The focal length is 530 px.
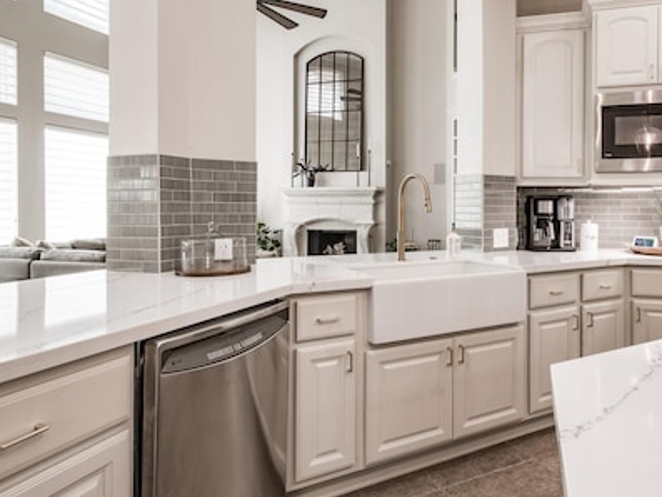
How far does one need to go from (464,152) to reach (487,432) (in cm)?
164

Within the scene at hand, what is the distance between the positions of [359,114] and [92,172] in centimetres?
326

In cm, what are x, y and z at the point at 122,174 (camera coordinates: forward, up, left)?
(223, 30, 82)

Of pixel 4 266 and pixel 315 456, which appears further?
pixel 4 266

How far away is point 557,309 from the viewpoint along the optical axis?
2.57 meters

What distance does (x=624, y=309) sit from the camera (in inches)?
108

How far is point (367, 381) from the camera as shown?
2117 millimetres

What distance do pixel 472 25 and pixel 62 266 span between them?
308cm

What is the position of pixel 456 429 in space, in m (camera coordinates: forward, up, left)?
(2.33, -0.79, -0.56)

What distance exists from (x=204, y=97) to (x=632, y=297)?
2398 mm

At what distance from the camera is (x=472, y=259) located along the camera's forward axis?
275 cm

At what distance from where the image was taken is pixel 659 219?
319 cm

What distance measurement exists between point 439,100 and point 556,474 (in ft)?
14.2

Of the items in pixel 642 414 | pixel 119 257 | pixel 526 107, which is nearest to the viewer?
pixel 642 414

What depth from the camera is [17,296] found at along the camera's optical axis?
5.35 feet

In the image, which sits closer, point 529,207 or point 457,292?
point 457,292

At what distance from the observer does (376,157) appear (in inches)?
231

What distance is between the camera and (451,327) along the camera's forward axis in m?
2.24

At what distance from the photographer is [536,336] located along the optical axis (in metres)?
2.52

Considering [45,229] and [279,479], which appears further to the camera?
[45,229]

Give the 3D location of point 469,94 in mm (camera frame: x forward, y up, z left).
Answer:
(3134, 949, -854)

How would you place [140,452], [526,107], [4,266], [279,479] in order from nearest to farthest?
[140,452], [279,479], [526,107], [4,266]

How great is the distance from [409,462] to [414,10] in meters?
5.11
